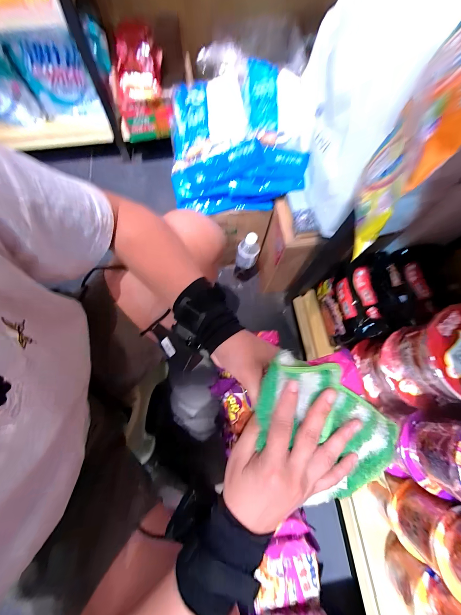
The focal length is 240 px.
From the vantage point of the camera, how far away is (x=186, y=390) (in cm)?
75.5

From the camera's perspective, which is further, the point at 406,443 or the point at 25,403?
the point at 406,443

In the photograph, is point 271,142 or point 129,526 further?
point 271,142

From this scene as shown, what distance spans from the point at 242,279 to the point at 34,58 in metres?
1.04

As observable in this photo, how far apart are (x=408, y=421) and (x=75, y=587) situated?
0.54m

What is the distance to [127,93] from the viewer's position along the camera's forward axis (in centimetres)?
88.7

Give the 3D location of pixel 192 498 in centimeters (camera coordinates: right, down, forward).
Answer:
(-4.4, 20.9, 25.0)

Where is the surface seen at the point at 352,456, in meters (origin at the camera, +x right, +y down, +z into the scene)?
(0.122, 0.152, 0.246)

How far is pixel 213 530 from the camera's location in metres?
0.22

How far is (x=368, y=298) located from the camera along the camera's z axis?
1.840 ft

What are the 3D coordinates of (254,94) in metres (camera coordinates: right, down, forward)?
(0.048, -0.463, 0.532)

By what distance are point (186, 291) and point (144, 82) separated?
1064 millimetres

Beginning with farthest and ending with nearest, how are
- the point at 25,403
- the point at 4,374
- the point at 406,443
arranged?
the point at 406,443
the point at 25,403
the point at 4,374

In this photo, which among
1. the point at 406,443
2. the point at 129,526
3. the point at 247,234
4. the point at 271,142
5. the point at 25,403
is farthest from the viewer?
the point at 247,234

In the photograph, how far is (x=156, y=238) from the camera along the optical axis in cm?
33.0

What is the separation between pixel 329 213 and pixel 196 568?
0.55 m

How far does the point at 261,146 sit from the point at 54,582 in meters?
0.77

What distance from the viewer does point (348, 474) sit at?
24.6 centimetres

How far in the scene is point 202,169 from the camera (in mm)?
550

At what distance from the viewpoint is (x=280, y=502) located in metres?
0.21

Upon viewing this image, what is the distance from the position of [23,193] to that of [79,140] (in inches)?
41.35

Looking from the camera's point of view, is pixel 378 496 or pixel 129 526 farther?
pixel 378 496

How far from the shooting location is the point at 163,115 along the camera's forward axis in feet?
2.60
